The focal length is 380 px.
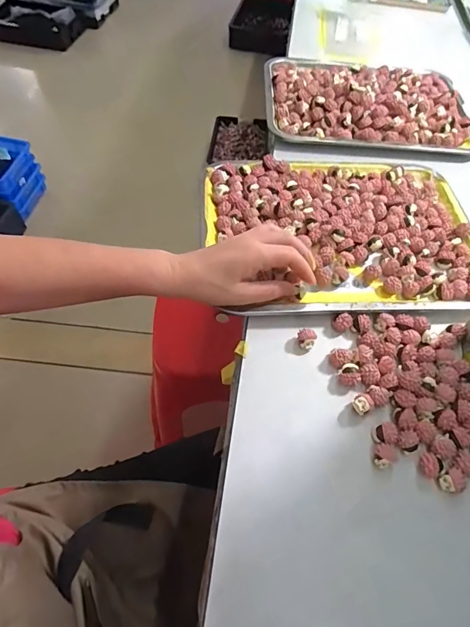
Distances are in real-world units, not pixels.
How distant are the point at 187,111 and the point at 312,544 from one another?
2407mm

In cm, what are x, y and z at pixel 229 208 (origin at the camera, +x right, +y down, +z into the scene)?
(-0.5, -13.3, 49.1)

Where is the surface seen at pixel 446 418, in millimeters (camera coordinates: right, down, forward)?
(197, 97, 342)

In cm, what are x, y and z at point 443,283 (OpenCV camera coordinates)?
(24.3, -3.4, 43.5)

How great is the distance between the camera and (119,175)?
7.885ft

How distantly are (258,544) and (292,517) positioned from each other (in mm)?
34

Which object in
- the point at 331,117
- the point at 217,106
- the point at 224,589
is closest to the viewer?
the point at 224,589

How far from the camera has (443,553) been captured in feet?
0.961

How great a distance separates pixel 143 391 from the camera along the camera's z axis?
1.289 metres

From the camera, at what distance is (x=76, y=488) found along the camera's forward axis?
477 mm

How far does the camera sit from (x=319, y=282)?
43.9 centimetres

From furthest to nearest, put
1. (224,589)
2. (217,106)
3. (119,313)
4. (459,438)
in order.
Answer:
1. (217,106)
2. (119,313)
3. (459,438)
4. (224,589)

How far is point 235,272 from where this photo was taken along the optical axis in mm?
373

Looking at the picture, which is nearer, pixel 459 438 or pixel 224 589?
pixel 224 589

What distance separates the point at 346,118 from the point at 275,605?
24.88 inches

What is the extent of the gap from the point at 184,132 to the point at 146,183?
38.7 cm

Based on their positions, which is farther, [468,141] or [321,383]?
[468,141]

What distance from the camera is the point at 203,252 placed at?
387 mm

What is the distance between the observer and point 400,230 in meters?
0.479

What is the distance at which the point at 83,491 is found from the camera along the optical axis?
47.6cm

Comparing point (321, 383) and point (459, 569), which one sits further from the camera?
point (321, 383)

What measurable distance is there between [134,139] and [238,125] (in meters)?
0.818

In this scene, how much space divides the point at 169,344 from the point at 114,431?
25.79 inches
